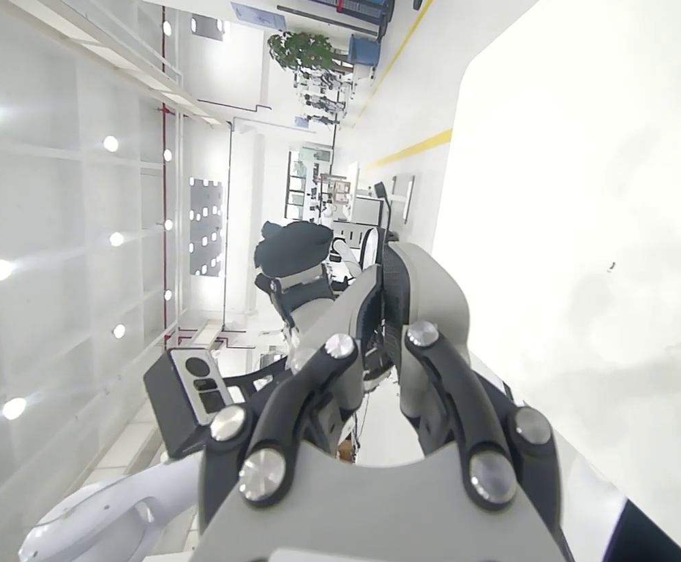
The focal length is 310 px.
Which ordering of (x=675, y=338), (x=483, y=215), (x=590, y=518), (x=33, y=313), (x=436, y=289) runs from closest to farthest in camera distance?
(x=436, y=289), (x=675, y=338), (x=483, y=215), (x=590, y=518), (x=33, y=313)

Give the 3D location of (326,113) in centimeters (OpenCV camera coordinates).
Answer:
(-26.5, -365.8, 643.0)

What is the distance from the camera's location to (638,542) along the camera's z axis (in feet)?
1.692

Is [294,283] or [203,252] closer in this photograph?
[294,283]

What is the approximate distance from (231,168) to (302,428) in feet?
25.732

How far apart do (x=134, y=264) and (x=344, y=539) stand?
727.5 centimetres

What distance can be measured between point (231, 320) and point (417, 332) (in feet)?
26.026

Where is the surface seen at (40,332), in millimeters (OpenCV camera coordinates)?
(-3955, 655, 4770)

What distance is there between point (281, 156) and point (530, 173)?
287.52 inches

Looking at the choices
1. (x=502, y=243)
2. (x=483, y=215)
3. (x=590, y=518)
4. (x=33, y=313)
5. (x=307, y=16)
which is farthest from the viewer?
(x=33, y=313)

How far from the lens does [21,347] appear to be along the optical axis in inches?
179.91

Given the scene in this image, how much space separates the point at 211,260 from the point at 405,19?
607.2 cm

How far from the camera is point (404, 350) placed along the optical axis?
3.44 inches

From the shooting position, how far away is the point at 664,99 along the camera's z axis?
0.236 metres

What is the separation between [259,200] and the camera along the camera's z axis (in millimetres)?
7198

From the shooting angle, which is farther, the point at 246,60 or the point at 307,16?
the point at 246,60

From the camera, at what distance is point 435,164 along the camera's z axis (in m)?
2.350

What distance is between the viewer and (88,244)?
5.295 metres

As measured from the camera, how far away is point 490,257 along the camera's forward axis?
19.84 inches

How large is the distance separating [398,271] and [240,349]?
7727 mm

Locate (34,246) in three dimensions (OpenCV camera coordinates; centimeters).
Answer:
(-389.7, -47.9, 452.9)

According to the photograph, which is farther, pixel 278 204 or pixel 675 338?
pixel 278 204

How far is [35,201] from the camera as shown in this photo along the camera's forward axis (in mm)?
4494
